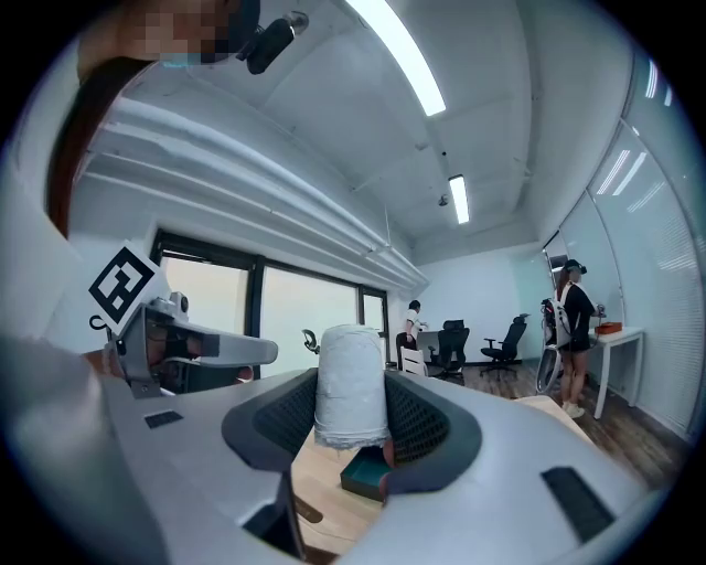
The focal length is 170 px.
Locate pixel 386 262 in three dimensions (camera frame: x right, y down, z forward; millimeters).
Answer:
(481, -343, 2382)

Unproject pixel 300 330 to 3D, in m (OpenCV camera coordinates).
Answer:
(-0.603, 0.510, 1.780)

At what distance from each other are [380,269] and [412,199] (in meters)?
1.511

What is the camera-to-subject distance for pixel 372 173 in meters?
2.220

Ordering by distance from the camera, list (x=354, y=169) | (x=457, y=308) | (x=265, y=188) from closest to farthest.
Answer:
(x=265, y=188), (x=354, y=169), (x=457, y=308)

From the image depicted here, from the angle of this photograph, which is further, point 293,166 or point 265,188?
point 293,166

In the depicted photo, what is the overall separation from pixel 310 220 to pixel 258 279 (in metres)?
0.722

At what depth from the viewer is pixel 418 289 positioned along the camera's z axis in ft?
13.184

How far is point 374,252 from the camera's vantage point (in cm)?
195.8

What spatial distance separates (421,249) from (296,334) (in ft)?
12.189

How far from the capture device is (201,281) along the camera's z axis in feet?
3.461

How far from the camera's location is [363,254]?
6.700ft

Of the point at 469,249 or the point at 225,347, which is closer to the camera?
the point at 225,347

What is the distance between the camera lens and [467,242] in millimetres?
3451

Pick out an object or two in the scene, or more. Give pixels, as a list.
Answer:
- box (364,477)
- cylinder (350,381)

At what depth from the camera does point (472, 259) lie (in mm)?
3331

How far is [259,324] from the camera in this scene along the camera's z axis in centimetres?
133.4

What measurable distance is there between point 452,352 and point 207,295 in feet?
10.577
